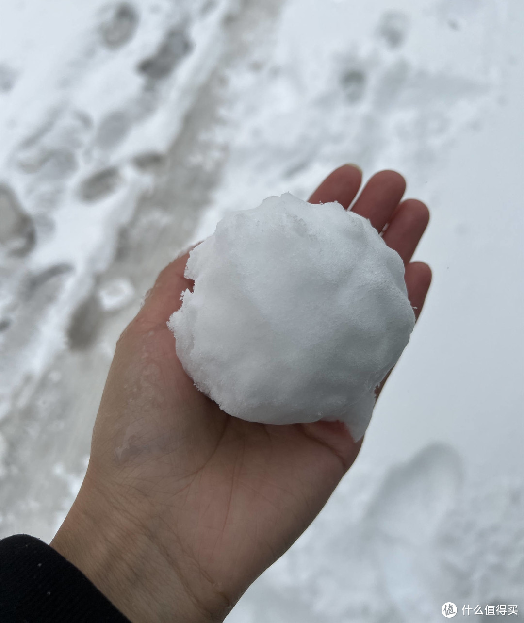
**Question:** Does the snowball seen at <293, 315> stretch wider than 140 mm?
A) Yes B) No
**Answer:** B

